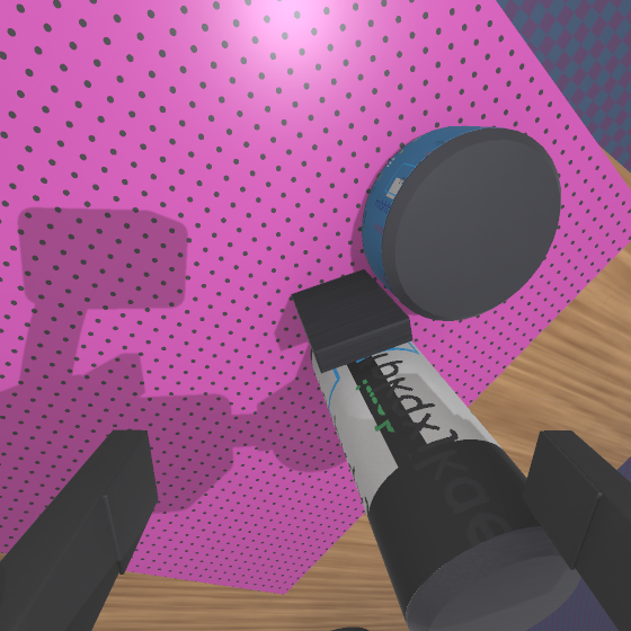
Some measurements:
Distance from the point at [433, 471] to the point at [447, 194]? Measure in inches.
~4.1 inches
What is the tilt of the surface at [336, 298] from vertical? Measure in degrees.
~0 deg
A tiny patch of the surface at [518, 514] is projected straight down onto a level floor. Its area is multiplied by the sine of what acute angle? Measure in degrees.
~0 deg
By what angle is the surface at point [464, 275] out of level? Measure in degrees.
~0 deg
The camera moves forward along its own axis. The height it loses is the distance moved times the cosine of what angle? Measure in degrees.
~31 deg
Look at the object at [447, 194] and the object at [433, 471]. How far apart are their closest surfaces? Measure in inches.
~0.5 inches
